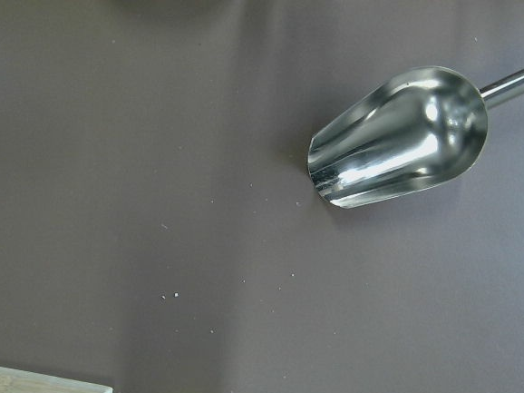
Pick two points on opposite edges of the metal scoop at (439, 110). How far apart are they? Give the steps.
Physical size ≈ 9.2 cm
Endpoints: (419, 68), (467, 169)
Apparent size = √((467 − 419)² + (169 − 68)²) = 112 px
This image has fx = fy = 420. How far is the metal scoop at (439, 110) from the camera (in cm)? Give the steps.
Distance from the camera = focal length × physical size / apparent size = 420 × 9.2 / 112 = 34.5 cm
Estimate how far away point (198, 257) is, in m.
0.370
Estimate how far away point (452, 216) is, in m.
0.377
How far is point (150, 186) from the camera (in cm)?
37.4
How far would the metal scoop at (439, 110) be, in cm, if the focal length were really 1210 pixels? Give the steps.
Distance from the camera = focal length × physical size / apparent size = 1210 × 9.2 / 112 = 99.4 cm
